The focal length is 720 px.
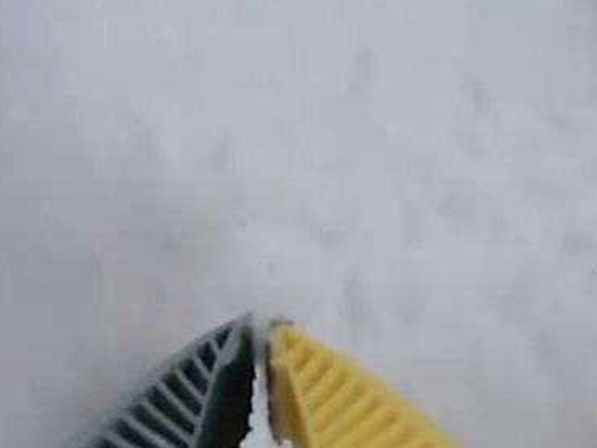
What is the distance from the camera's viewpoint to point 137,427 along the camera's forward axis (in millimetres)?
103

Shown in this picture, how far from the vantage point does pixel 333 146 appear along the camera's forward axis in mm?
171

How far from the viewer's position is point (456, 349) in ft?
0.524

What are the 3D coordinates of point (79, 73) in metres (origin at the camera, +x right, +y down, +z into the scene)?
(-0.053, -0.037, 0.177)

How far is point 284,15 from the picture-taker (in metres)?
0.179

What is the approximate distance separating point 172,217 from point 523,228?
0.081 metres

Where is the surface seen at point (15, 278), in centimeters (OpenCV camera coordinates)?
(-6.4, 1.2, 16.7)

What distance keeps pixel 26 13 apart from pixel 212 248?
76 mm

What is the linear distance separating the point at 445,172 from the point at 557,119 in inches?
1.17

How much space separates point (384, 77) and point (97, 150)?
0.071 m

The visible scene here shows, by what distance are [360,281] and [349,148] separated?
1.25 inches

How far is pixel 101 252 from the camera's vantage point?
167 mm

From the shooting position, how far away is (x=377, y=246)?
0.165 meters

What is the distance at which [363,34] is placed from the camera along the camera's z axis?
0.177m

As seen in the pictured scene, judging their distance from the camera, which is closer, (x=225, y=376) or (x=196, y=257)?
(x=225, y=376)

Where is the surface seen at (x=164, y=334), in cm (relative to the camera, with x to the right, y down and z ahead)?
(-3.0, 2.5, 16.3)

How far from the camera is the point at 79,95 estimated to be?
0.576 ft

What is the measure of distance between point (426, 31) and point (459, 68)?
0.041 ft

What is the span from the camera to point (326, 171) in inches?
6.68

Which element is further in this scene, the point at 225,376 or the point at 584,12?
the point at 584,12

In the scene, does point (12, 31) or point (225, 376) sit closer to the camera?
point (225, 376)
